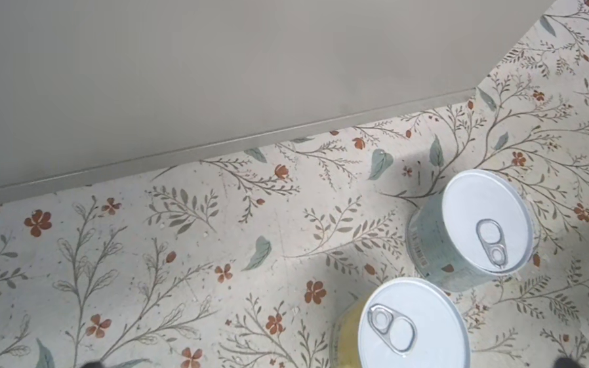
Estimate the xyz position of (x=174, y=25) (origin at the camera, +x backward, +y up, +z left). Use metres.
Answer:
(-0.217, 0.074, 0.059)

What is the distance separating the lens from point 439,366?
278mm

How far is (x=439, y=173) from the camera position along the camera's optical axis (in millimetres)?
401

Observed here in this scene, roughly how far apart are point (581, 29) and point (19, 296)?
24.89 inches

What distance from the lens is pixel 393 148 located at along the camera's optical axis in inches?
15.80

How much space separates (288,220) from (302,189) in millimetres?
28

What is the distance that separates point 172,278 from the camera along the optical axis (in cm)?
32.6

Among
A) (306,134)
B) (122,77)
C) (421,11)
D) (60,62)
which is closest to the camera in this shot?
(60,62)

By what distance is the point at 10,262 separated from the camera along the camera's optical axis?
1.019 ft

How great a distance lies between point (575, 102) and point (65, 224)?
0.509m

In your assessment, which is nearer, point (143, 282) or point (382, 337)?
point (382, 337)

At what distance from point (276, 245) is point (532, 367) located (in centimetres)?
21.9

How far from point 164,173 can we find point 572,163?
39.5 centimetres

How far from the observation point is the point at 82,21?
198mm

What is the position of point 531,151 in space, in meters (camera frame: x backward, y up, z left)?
(-0.431, 0.031, -0.241)

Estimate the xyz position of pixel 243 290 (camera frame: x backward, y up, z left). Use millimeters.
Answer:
(-332, -69, 35)

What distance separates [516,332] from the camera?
36.0 centimetres

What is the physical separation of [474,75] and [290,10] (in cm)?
23.2

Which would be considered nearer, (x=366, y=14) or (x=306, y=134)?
(x=366, y=14)

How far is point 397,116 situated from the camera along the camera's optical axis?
16.24 inches

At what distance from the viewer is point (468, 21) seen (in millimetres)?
300

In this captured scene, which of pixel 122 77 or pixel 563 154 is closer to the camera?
pixel 122 77

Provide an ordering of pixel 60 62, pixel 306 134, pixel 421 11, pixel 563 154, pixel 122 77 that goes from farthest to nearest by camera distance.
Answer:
pixel 563 154, pixel 306 134, pixel 421 11, pixel 122 77, pixel 60 62
